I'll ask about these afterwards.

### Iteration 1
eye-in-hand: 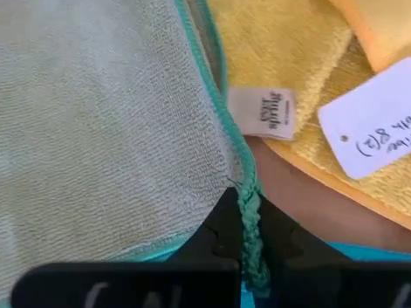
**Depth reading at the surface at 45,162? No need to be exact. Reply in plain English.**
In this image, the depth of the surface at 45,162 is roughly 0.16 meters.

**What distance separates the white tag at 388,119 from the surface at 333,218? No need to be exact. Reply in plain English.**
The actual distance between the white tag at 388,119 and the surface at 333,218 is close to 0.05 meters.

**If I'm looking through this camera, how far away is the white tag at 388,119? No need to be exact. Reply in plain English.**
Along the camera's viewing axis, the white tag at 388,119 is 0.11 meters out.


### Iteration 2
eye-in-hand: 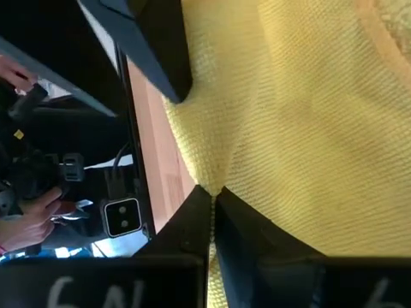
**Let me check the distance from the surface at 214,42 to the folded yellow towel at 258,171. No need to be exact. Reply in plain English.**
The vector from the surface at 214,42 to the folded yellow towel at 258,171 has a length of 0.06 meters.

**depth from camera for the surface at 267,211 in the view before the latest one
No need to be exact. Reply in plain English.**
Measured from the camera, the surface at 267,211 in the view before the latest one is 0.08 meters away.

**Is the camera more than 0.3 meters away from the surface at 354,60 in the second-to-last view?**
No.

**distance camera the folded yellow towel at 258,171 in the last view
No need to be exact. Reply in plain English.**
The camera is separated from the folded yellow towel at 258,171 in the last view by 0.12 meters.

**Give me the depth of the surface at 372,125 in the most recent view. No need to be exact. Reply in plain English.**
The estimated depth of the surface at 372,125 in the most recent view from the camera is 0.11 meters.

